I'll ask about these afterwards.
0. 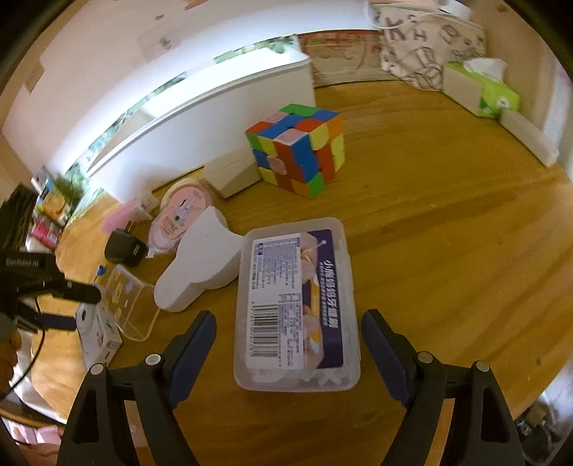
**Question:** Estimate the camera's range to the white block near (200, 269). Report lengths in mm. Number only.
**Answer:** 143

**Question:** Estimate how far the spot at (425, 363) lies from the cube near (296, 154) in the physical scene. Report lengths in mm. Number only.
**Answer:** 139

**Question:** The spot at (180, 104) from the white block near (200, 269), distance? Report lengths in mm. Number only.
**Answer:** 399

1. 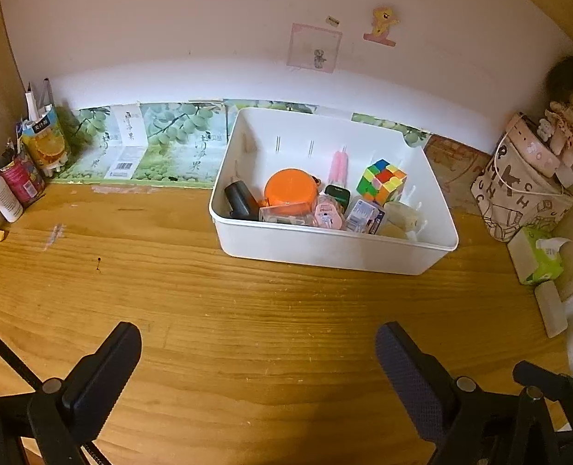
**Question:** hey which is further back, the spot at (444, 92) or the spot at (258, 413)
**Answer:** spot at (444, 92)

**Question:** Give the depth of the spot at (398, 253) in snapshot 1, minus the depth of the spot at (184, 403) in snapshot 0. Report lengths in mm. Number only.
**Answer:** 211

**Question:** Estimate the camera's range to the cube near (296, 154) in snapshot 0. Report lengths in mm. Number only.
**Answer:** 137

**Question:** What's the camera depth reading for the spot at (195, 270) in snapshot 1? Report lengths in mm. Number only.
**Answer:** 346

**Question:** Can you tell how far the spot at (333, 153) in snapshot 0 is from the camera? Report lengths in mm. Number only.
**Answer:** 160

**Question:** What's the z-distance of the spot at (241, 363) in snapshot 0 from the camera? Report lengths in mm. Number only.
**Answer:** 93

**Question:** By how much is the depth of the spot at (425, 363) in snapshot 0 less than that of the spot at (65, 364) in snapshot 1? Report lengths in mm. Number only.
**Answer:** 173

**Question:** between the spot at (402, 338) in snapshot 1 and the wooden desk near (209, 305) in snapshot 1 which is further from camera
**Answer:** wooden desk near (209, 305) in snapshot 1

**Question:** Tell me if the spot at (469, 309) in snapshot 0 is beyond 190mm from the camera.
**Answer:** No.

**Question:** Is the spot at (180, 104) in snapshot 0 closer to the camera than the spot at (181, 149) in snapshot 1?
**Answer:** Yes.

